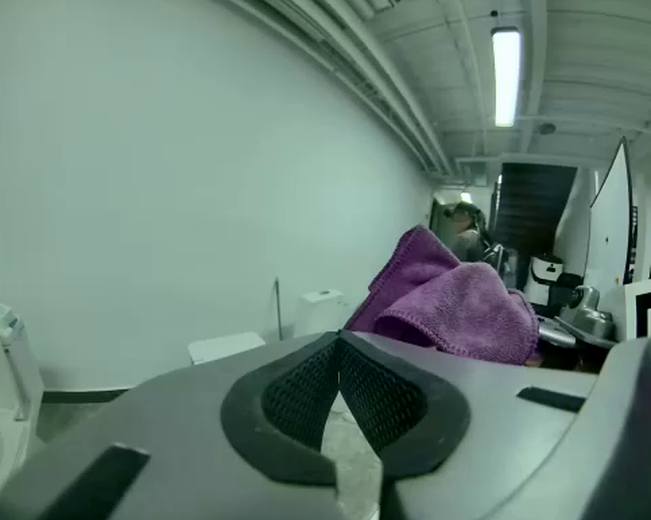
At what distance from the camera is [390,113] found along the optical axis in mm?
1892

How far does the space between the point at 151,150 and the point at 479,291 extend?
1.373m

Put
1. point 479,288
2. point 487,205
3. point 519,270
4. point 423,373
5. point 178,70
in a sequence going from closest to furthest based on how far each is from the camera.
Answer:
1. point 423,373
2. point 479,288
3. point 178,70
4. point 519,270
5. point 487,205

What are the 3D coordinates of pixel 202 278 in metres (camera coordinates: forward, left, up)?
(1.189, 0.769, -0.130)

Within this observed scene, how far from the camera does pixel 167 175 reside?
903 mm

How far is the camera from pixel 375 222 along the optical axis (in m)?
2.389

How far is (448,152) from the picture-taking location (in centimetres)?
264.9

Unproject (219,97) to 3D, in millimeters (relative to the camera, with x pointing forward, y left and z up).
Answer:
(937, 671, 974)

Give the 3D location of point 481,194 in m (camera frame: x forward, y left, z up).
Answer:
(3.323, -3.137, 1.229)

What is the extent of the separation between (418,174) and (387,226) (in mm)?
1376

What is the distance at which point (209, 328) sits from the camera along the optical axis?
127.8 cm

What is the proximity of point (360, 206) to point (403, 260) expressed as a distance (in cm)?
207.1

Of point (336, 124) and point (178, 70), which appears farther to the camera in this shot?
point (336, 124)

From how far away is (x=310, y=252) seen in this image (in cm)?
177.4

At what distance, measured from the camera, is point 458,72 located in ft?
4.059

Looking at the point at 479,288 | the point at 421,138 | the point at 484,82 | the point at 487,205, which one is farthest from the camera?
the point at 487,205

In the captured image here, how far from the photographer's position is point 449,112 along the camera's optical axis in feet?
6.158

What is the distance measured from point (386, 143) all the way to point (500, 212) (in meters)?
2.372

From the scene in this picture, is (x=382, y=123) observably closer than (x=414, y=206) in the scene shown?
Yes

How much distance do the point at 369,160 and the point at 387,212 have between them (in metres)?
0.743

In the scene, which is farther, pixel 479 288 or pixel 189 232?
pixel 189 232

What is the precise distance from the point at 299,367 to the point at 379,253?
2.616 metres

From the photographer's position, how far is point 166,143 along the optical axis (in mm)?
842
